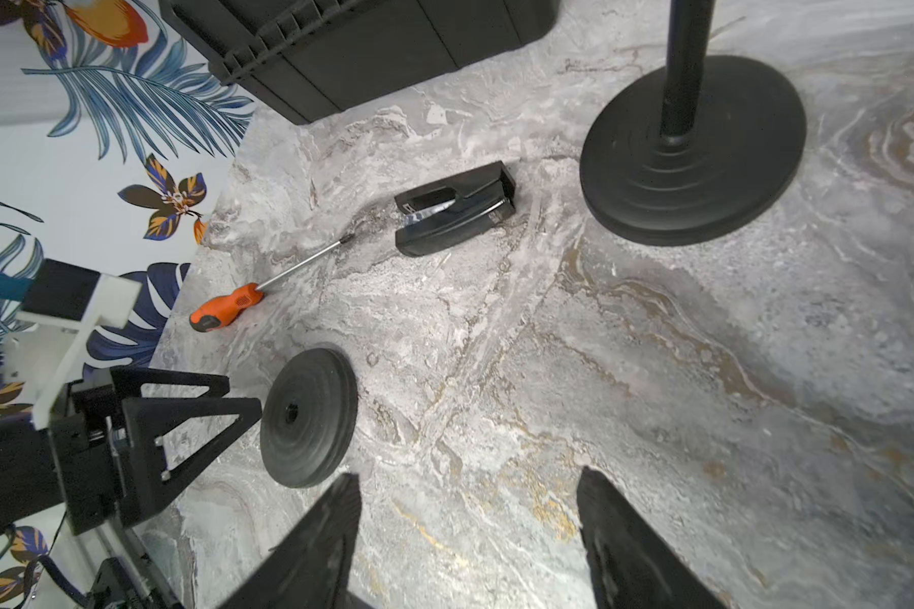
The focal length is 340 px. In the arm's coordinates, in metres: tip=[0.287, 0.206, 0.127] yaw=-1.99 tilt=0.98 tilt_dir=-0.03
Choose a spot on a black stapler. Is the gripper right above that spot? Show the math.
Black stapler: pixel (479, 191)
Spot straight below the gripper: (576, 476)
Gap right in the picture ≈ -0.045 m
Gap up in the picture ≈ 0.177 m
Picture right, in the arm's axes = (cos(yaw), sin(yaw)) = (cos(-1.99), sin(-1.99)) = (-0.407, -0.913)
Picture up, in the arm's axes = (-sin(yaw), cos(yaw)) = (0.913, -0.407)
Move = gap right · picture right + gap up · picture up = -0.045 · (-0.407, -0.913) + 0.177 · (0.913, -0.407) = (0.180, -0.031) m
Goal = tip + move = (0.287, 0.206) + (0.180, -0.031) = (0.467, 0.175) m
Length of the move = √(0.180² + (-0.031)²) = 0.183 m
Lined up (within 0.02 m)? 0.183 ≥ 0.02, so no
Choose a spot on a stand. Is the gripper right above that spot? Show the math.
Stand: pixel (692, 150)
Spot straight below the gripper: (576, 476)
Gap right in the picture ≈ 0.088 m
Gap up in the picture ≈ 0.159 m
Picture right, in the arm's axes = (cos(yaw), sin(yaw)) = (cos(-1.99), sin(-1.99)) = (-0.407, -0.913)
Picture up, in the arm's axes = (-sin(yaw), cos(yaw)) = (0.913, -0.407)
Move = gap right · picture right + gap up · picture up = 0.088 · (-0.407, -0.913) + 0.159 · (0.913, -0.407) = (0.109, -0.145) m
Goal = tip + move = (0.287, 0.206) + (0.109, -0.145) = (0.396, 0.061) m
Length of the move = √(0.109² + (-0.145)²) = 0.181 m
Lined up (within 0.02 m)? 0.181 ≥ 0.02, so no
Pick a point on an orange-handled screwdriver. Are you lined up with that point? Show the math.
Orange-handled screwdriver: pixel (215, 315)
Spot straight below the gripper: (576, 476)
Gap right in the picture ≈ -0.410 m
Gap up in the picture ≈ 0.151 m
Picture right, in the arm's axes = (cos(yaw), sin(yaw)) = (cos(-1.99), sin(-1.99)) = (-0.407, -0.913)
Picture up, in the arm's axes = (-sin(yaw), cos(yaw)) = (0.913, -0.407)
Move = gap right · picture right + gap up · picture up = -0.410 · (-0.407, -0.913) + 0.151 · (0.913, -0.407) = (0.305, 0.313) m
Goal = tip + move = (0.287, 0.206) + (0.305, 0.313) = (0.592, 0.519) m
Length of the move = √(0.305² + 0.313²) = 0.437 m
Lined up (within 0.02 m)? 0.437 ≥ 0.02, so no
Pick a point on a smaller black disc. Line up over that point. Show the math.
Smaller black disc: pixel (313, 398)
Spot straight below the gripper: (576, 476)
Gap right in the picture ≈ -0.211 m
Gap up in the picture ≈ 0.049 m
Picture right, in the arm's axes = (cos(yaw), sin(yaw)) = (cos(-1.99), sin(-1.99)) = (-0.407, -0.913)
Picture up, in the arm's axes = (-sin(yaw), cos(yaw)) = (0.913, -0.407)
Move = gap right · picture right + gap up · picture up = -0.211 · (-0.407, -0.913) + 0.049 · (0.913, -0.407) = (0.131, 0.173) m
Goal = tip + move = (0.287, 0.206) + (0.131, 0.173) = (0.418, 0.379) m
Length of the move = √(0.131² + 0.173²) = 0.217 m
Already lined up (within 0.02 m)? 0.217 ≥ 0.02, so no
